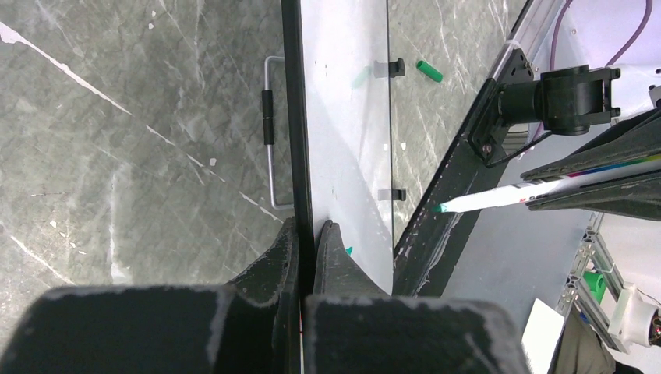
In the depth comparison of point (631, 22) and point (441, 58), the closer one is point (441, 58).
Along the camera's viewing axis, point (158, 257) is 29 cm out.
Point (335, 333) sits 3 cm from the camera.
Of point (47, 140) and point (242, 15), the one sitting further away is point (242, 15).
